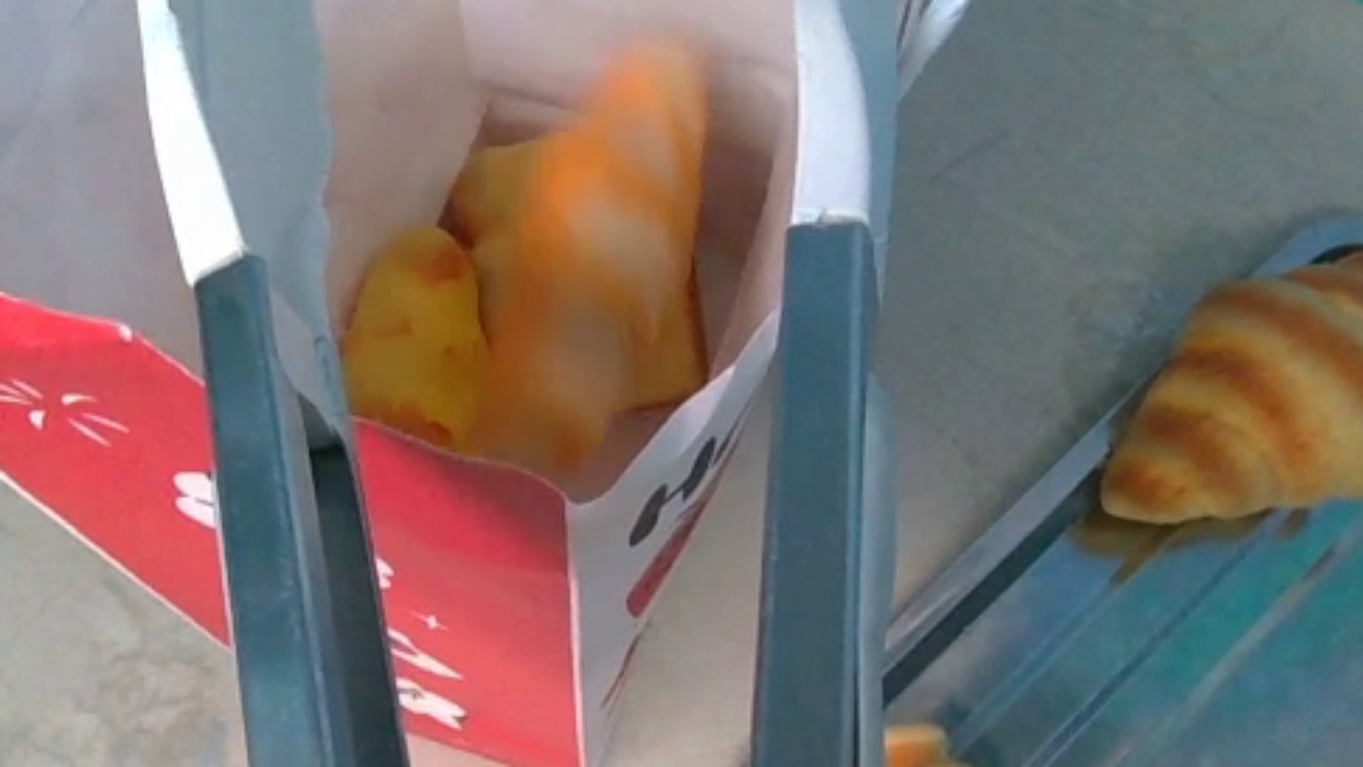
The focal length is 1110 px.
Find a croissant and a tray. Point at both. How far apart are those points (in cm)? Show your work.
Croissant: pixel (1285, 394), depth ≈ 34.5 cm
Tray: pixel (1207, 712), depth ≈ 36.6 cm
Offset in the image plane ≈ 10.5 cm
Depth offset = 36.6 - 34.5 = 2.1 cm
Straight-line distance = √(offset in the image plane² + depth offset²) = √(10.5² + 2.1²) = 10.7 cm
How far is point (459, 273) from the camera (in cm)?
34.9
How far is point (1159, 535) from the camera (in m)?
0.384
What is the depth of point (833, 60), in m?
0.096
